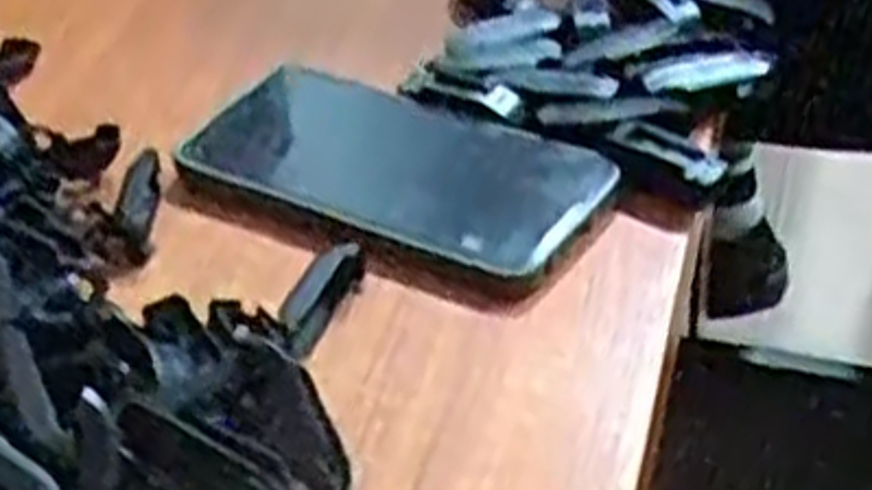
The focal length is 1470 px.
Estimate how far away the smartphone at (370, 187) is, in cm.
56.0
